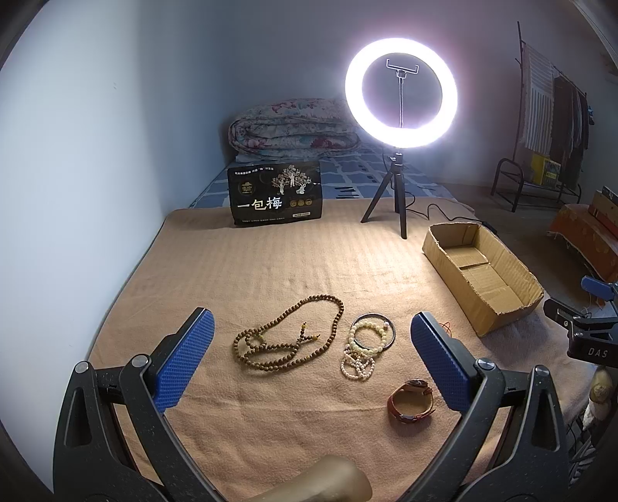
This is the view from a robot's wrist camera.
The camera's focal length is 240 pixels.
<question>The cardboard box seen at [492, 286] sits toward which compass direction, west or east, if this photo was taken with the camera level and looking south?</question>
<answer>west</answer>
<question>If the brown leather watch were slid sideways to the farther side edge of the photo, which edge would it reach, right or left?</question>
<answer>left</answer>
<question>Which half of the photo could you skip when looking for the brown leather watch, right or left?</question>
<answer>left</answer>
